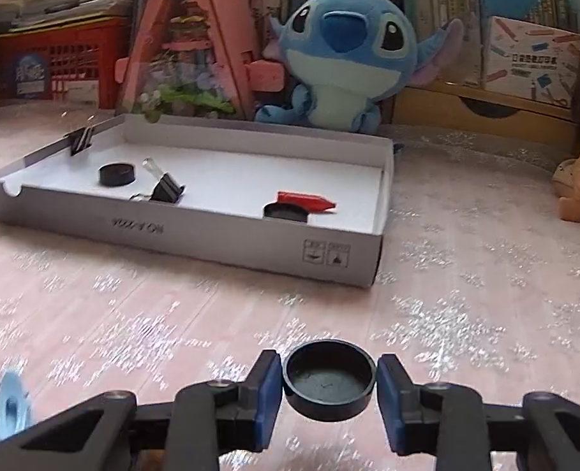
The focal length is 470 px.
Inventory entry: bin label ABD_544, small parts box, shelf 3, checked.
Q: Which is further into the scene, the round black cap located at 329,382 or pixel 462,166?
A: pixel 462,166
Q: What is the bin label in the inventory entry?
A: ABD_544
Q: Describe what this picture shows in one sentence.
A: A gripper's two dark fingers are around a round black cap on a pale, speckled tabletop, with a shallow open box of small items and a blue plush toy behind it.
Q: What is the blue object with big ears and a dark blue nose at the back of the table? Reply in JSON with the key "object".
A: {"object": "plush toy"}
